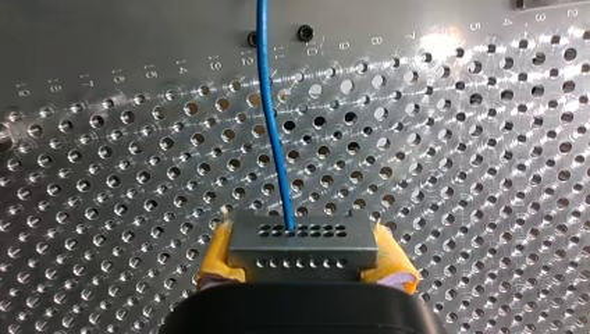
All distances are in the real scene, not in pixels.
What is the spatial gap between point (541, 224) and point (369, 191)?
0.125 m

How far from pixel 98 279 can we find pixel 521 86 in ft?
1.031

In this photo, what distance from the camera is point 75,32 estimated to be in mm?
251

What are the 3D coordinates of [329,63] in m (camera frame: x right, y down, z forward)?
(0.020, -0.072, 0.260)

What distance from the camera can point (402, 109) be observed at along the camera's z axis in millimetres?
270

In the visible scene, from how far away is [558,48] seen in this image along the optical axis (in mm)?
261

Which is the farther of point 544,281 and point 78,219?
point 544,281

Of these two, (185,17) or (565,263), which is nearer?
(185,17)

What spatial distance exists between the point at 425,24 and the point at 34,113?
248 mm

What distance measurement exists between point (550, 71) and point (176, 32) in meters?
0.235

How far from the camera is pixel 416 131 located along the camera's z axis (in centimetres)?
27.4

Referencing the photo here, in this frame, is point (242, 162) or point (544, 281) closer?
point (242, 162)

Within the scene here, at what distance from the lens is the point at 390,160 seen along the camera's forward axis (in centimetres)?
27.9

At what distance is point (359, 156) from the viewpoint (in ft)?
0.912

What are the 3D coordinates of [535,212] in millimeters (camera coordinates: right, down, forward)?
(166, 23, 294)

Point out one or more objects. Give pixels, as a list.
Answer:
- connector [302, 241]

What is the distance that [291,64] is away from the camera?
0.260 metres

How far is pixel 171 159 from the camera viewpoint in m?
0.275
